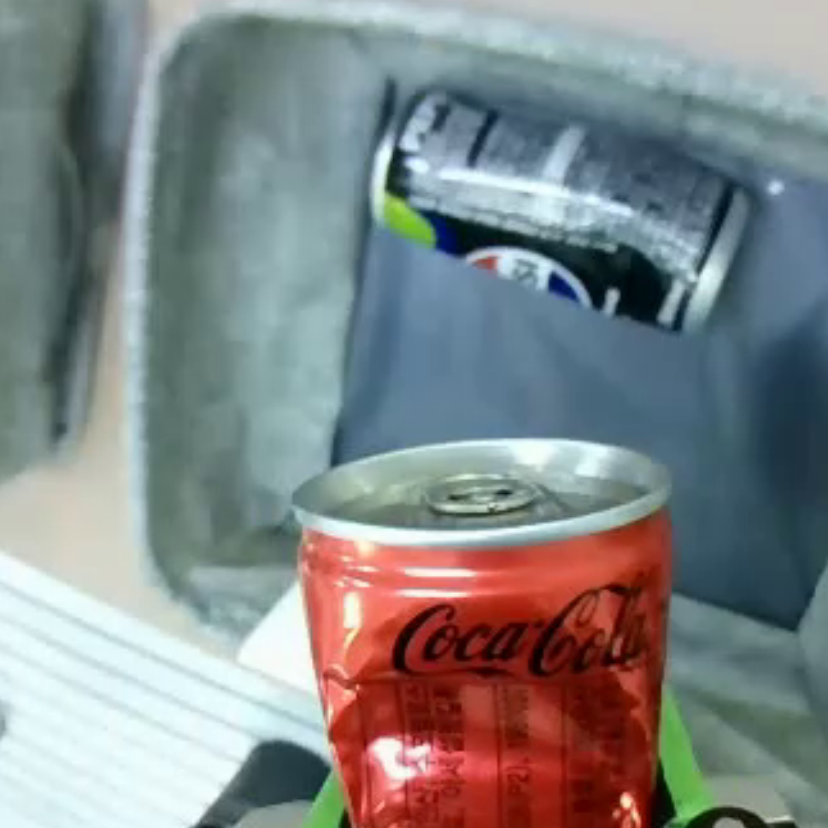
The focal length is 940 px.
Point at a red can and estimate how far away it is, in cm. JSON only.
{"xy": [483, 575], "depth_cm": 10.4}
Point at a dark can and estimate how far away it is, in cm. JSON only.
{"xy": [580, 211], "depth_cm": 28.4}
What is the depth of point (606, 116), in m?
0.296
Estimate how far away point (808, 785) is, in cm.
31.5
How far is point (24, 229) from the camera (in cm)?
31.8
